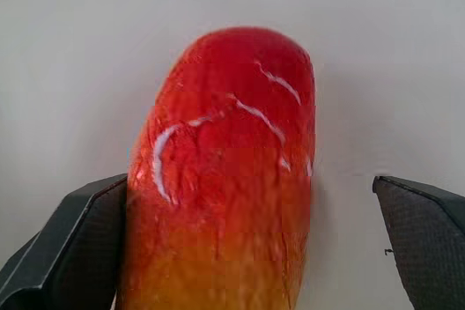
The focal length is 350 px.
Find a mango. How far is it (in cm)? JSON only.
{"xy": [225, 206], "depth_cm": 7.3}
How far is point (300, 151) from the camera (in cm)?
8.6
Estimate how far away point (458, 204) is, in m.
0.071
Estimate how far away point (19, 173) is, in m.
0.126
